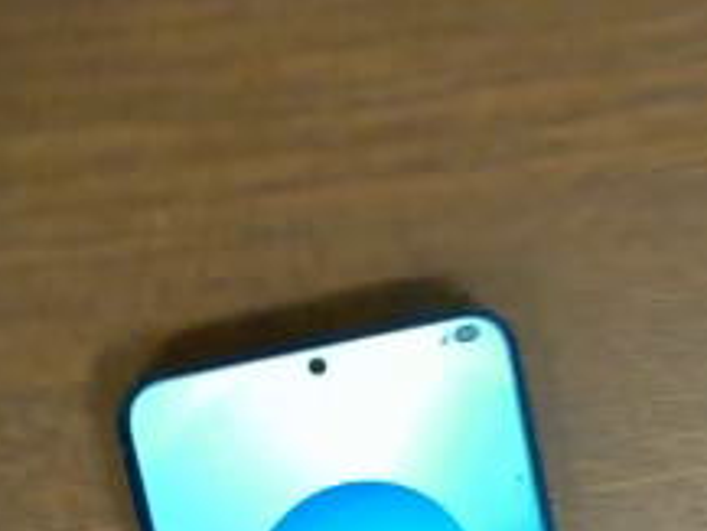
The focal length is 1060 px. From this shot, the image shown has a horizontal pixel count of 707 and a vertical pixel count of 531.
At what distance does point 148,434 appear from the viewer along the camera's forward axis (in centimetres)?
19.9

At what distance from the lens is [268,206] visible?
0.208 metres

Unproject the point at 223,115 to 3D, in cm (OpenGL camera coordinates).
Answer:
(-2.4, 2.8, -20.8)

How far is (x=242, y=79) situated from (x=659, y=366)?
0.328 ft

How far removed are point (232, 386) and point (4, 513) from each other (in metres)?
0.050

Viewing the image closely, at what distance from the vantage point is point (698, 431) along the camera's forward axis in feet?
0.692

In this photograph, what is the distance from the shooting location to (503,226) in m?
0.210

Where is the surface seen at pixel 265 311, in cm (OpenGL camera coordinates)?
(-1.7, -0.9, -20.7)

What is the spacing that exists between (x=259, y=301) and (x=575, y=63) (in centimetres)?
7.8

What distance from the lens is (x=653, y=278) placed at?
0.211 meters

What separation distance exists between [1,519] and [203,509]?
0.039 metres

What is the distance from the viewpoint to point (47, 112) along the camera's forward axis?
20.6cm

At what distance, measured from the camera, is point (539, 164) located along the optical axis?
0.690 ft

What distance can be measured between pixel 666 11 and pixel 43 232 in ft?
0.424

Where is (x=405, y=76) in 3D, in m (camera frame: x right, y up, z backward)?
(0.011, 0.036, -0.209)

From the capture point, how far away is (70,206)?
0.675ft

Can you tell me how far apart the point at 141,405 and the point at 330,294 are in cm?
4.1

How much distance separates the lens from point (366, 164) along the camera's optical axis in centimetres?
20.9
